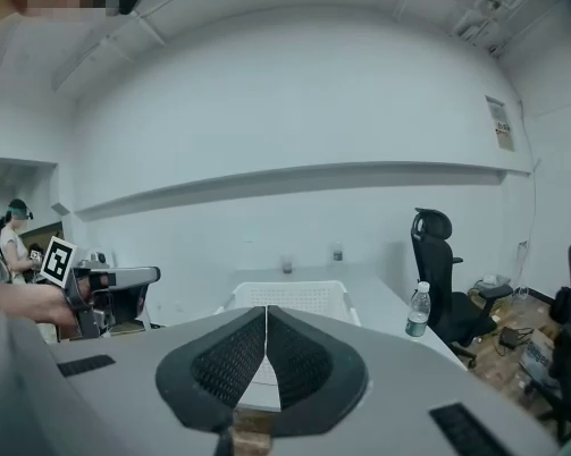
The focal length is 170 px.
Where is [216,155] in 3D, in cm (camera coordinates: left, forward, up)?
(48.2, 109.9, 51.4)

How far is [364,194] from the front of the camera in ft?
4.08

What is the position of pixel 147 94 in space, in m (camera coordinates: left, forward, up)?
(1.269, 1.059, 1.278)

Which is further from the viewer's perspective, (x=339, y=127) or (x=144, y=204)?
(x=144, y=204)

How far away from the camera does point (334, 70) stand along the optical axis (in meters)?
1.00

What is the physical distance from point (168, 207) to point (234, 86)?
1.15 m

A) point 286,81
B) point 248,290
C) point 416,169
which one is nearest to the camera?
point 248,290

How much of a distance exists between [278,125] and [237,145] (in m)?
0.31

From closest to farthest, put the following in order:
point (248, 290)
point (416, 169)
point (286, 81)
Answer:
1. point (248, 290)
2. point (286, 81)
3. point (416, 169)

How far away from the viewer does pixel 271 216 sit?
1.29m

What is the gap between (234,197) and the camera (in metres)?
1.28

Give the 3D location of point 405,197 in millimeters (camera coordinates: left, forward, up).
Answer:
(-954, 1231, 231)

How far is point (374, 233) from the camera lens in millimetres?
1271

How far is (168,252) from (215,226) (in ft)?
1.84

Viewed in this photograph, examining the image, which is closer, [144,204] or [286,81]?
[286,81]

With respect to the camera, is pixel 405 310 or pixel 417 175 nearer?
pixel 405 310

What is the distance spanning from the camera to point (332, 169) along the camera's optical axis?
1235 mm

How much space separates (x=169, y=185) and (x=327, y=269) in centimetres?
136.3

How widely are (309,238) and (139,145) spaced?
1683 mm

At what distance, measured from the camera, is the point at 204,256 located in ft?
4.43

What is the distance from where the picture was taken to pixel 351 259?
1.30 metres

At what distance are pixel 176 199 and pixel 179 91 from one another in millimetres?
951

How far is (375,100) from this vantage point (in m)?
1.01
